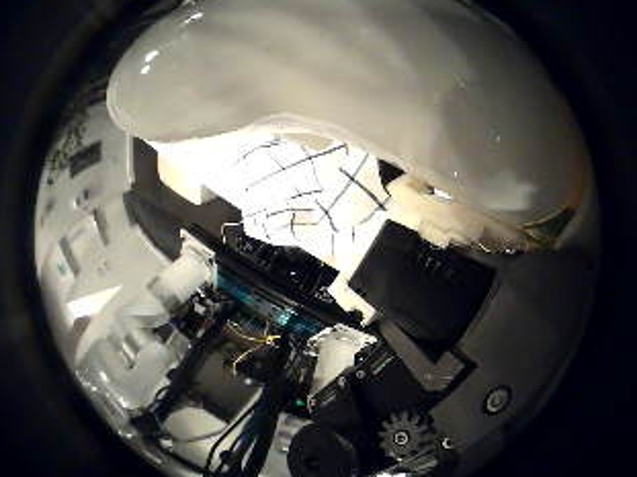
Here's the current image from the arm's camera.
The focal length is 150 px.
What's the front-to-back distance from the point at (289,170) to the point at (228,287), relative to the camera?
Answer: 15.4 cm
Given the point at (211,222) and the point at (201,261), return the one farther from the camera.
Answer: the point at (211,222)
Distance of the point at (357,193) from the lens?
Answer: 17.6 cm
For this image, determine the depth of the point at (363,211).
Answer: 17.7 cm
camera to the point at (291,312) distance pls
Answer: 37.8 cm
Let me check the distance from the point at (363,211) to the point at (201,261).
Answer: 40.4 cm
